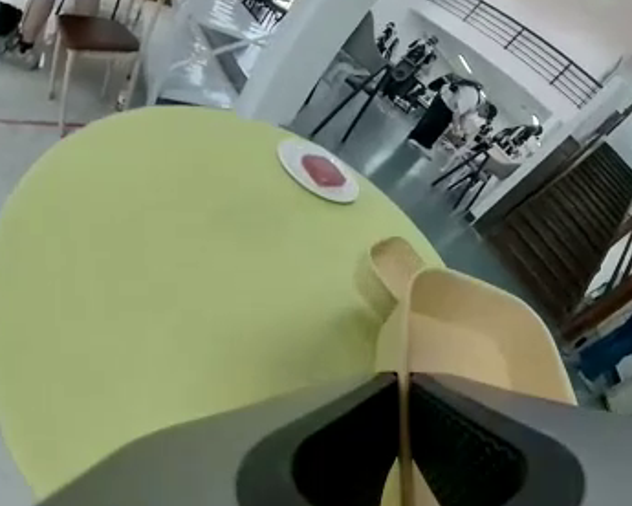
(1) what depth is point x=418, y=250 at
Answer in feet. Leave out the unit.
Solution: 1.6
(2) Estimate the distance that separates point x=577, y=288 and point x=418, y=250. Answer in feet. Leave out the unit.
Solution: 9.6
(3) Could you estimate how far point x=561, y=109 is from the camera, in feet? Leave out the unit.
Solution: 11.8
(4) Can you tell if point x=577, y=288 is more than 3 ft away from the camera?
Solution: yes
